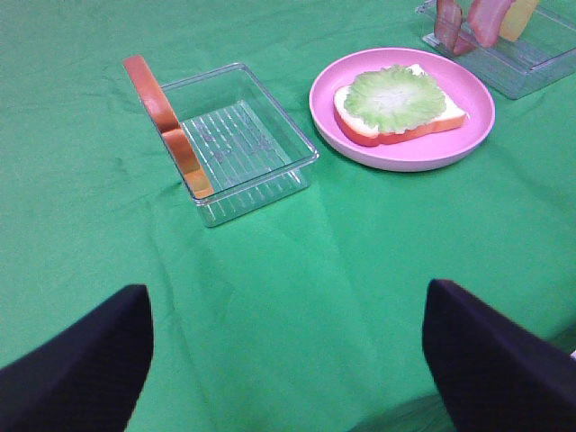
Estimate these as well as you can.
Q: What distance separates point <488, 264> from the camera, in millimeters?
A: ~408 mm
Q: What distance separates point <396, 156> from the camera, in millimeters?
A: ~495 mm
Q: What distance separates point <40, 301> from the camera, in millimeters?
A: ~395 mm
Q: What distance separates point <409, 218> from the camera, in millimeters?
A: ~444 mm
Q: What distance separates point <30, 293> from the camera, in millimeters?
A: ~401 mm
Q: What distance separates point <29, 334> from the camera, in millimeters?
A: ~376 mm
